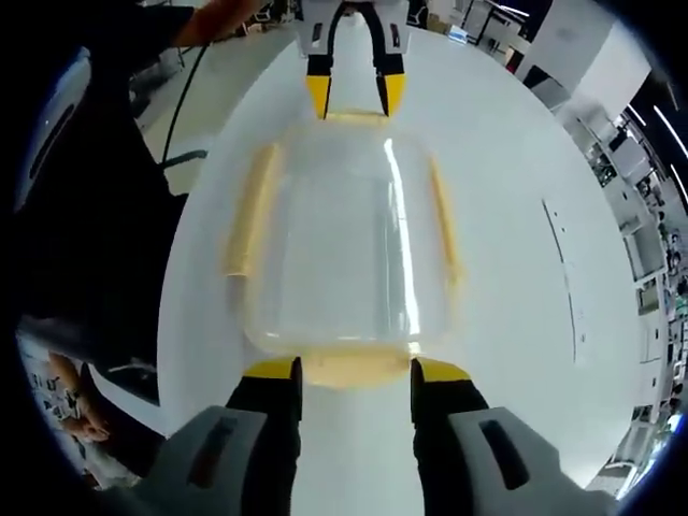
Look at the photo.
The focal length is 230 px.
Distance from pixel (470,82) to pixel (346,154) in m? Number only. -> 0.601
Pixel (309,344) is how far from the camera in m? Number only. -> 0.193
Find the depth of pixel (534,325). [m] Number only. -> 0.224
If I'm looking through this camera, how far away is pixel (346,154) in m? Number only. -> 0.277
